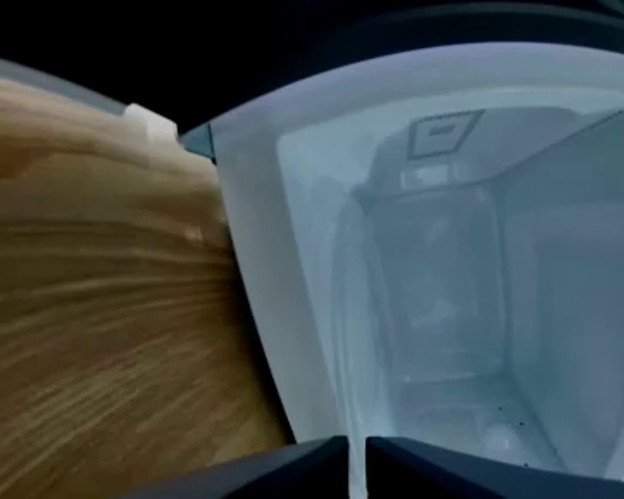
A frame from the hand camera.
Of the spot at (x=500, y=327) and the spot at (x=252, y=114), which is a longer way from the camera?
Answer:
The spot at (x=500, y=327)
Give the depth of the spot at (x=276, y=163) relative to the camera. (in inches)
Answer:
Roughly 3.9in
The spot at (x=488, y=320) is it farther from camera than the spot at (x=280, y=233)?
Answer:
Yes
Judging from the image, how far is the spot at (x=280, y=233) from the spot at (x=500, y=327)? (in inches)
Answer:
Roughly 12.2in
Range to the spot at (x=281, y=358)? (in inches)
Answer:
Roughly 4.0in
